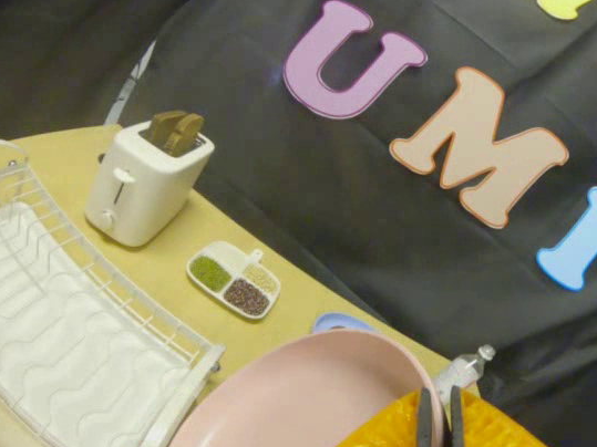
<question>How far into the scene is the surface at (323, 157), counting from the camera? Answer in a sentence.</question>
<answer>From where the picture was taken, the surface at (323, 157) is about 84.7 cm away.</answer>
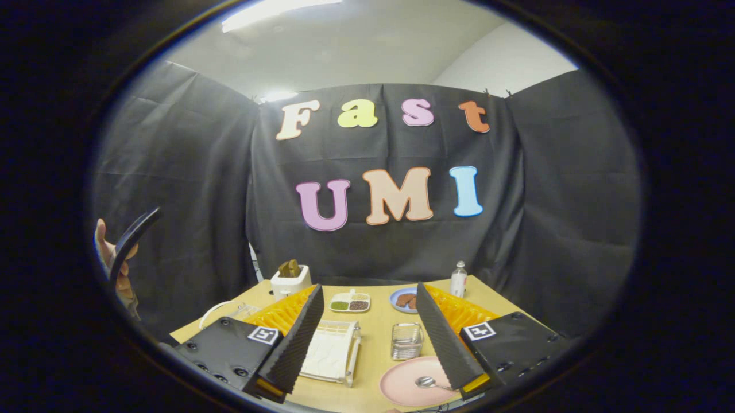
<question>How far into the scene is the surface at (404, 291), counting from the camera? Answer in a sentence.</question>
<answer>From where the picture was taken, the surface at (404, 291) is about 73.3 cm away.</answer>
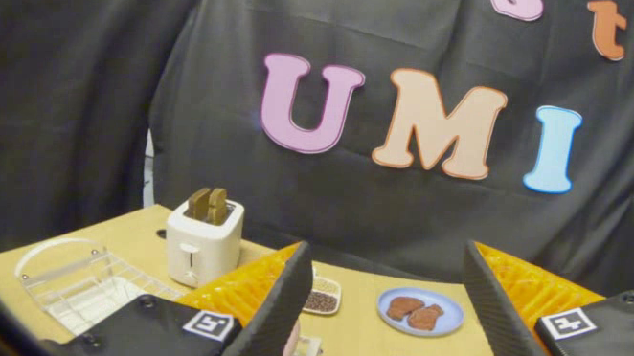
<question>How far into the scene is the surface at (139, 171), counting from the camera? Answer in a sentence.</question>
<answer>From where the picture was taken, the surface at (139, 171) is about 101.2 cm away.</answer>
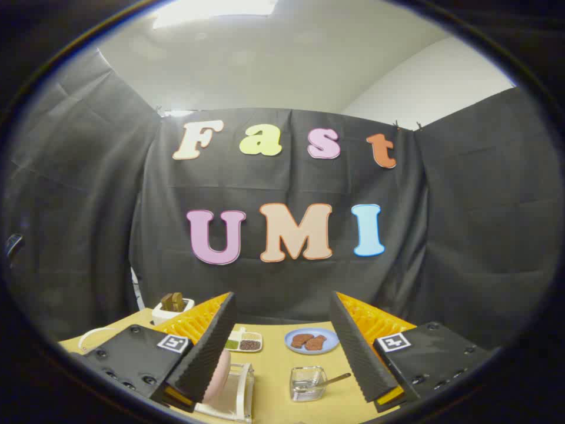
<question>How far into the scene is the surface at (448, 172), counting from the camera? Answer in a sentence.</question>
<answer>From where the picture was taken, the surface at (448, 172) is about 78.7 cm away.</answer>
